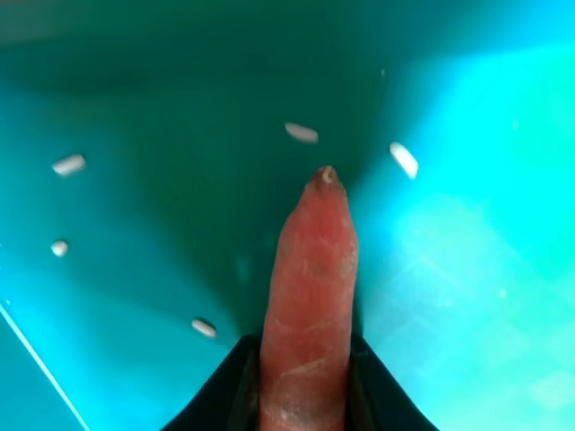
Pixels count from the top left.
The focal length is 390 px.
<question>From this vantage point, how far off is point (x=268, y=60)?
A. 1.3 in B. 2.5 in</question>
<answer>B</answer>
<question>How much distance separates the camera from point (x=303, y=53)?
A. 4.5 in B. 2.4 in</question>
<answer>B</answer>
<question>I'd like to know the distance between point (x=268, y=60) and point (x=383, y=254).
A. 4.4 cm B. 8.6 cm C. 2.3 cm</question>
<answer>A</answer>
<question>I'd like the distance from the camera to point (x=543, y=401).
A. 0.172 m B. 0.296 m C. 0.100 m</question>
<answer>C</answer>
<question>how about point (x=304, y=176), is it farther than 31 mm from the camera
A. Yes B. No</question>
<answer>A</answer>
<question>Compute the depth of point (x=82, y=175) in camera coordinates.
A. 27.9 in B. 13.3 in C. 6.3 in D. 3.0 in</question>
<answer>D</answer>
